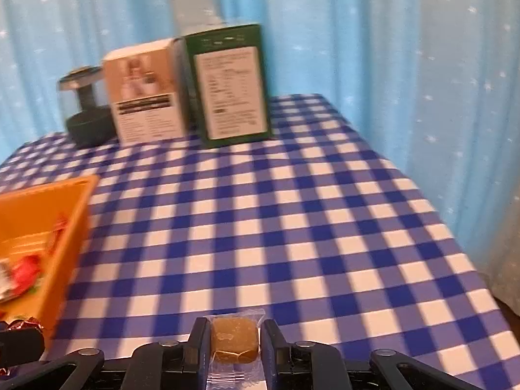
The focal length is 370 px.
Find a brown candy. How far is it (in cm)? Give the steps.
Pixel: (234, 335)
Opposite edges: (234, 316), (234, 362)
Size in the image = 362 - 316 = 46 px
Physical size ≈ 1.7 cm
Depth = focal length · physical size / size in the image = 370 · 1.7 / 46 = 13.7 cm
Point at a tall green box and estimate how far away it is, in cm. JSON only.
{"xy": [226, 75], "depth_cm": 54.3}
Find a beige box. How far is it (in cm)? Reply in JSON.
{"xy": [142, 77], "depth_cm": 61.4}
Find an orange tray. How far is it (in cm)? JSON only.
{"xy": [11, 225], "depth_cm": 48.2}
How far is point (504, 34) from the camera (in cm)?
60.0
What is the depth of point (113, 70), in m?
0.607
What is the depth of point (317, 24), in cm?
71.1
